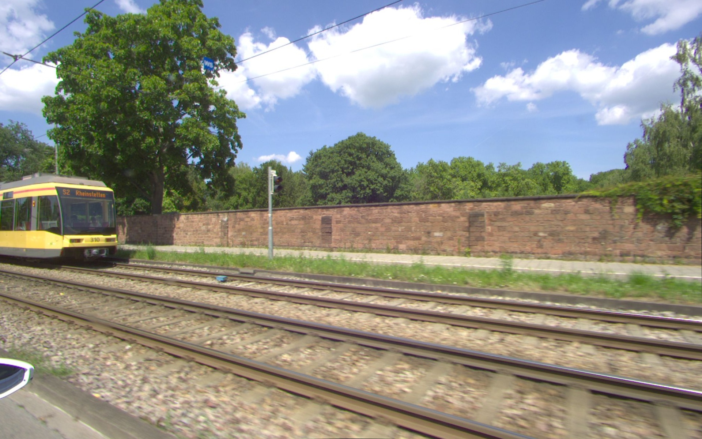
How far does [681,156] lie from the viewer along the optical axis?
100 ft

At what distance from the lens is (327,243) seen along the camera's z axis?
17.0 metres

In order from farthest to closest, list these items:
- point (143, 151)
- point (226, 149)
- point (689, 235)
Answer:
point (226, 149)
point (143, 151)
point (689, 235)

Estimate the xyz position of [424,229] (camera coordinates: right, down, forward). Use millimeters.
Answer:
(2958, 136, 14516)

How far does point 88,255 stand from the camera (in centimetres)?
1378

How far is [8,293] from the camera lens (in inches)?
299

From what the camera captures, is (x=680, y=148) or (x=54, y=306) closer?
(x=54, y=306)

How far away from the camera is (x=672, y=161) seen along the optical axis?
33826 mm

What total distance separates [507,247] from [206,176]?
21.3m

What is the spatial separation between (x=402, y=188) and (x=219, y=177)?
39348mm

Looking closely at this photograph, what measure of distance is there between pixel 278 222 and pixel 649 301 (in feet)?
51.0

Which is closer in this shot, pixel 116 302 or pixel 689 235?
pixel 116 302

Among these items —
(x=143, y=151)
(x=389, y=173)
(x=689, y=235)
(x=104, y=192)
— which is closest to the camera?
(x=689, y=235)

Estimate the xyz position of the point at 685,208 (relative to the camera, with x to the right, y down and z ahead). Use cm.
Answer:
(949, -49, 1021)

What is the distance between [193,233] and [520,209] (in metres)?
18.9

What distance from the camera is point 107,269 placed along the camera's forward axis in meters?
13.4

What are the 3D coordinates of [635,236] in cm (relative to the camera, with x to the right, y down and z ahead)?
(866, 29, 1094)

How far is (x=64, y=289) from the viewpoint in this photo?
9178mm

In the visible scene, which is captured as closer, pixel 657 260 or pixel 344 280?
pixel 344 280

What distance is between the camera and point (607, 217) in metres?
11.3

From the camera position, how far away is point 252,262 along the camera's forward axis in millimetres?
11896

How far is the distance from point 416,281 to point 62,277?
1090cm

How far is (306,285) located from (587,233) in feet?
30.2
